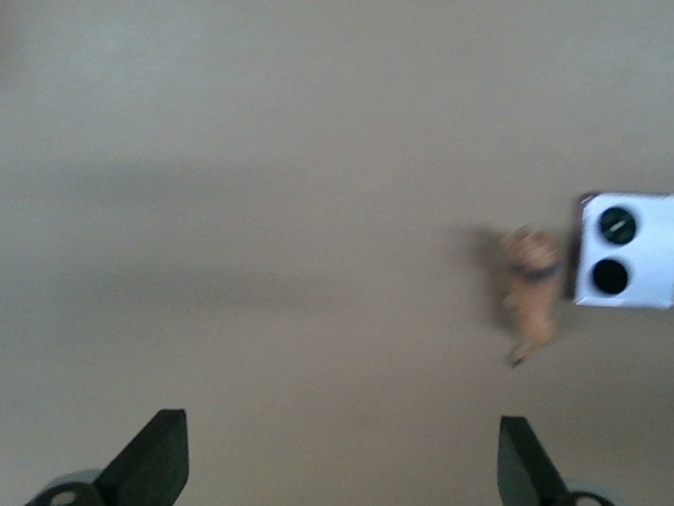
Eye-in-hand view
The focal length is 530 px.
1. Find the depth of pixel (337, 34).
Approx. 39.2 cm.
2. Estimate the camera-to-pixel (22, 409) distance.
Approx. 52.7 cm.
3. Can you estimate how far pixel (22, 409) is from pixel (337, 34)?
Approx. 45.2 cm.
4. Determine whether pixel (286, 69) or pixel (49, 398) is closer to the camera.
Pixel (286, 69).
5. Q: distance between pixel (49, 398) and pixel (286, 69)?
Approx. 37.8 cm.
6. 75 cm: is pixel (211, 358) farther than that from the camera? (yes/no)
No.
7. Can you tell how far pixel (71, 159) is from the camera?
Approx. 45.4 cm.
